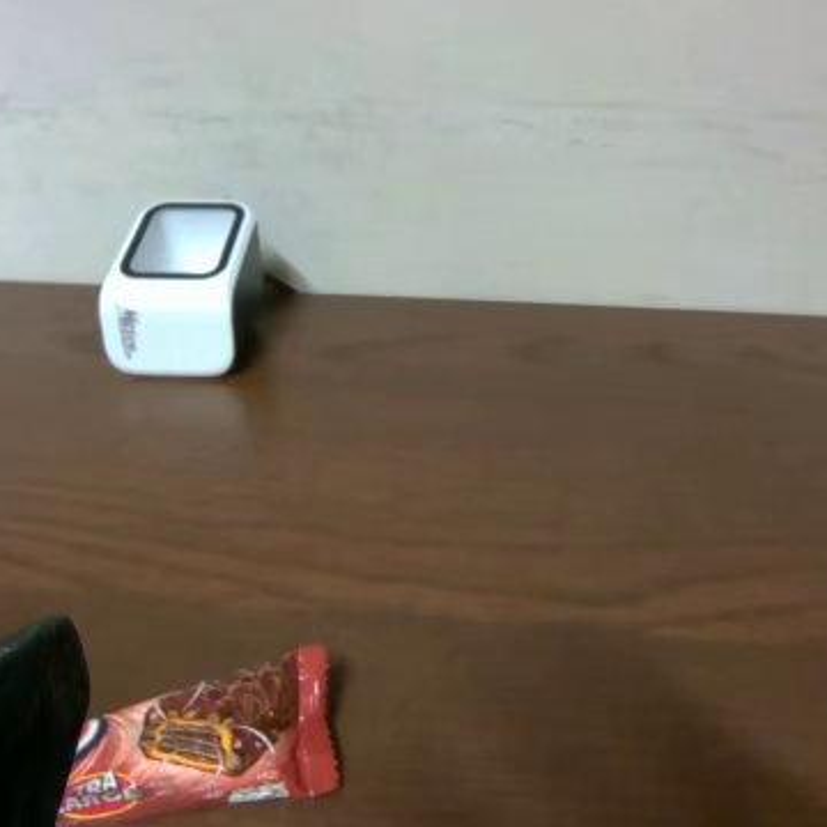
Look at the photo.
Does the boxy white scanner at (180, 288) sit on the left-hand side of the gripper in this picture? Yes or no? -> yes
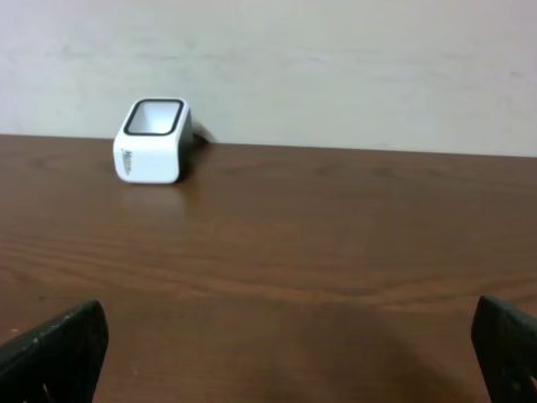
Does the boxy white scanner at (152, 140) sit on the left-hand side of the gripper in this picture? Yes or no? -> yes
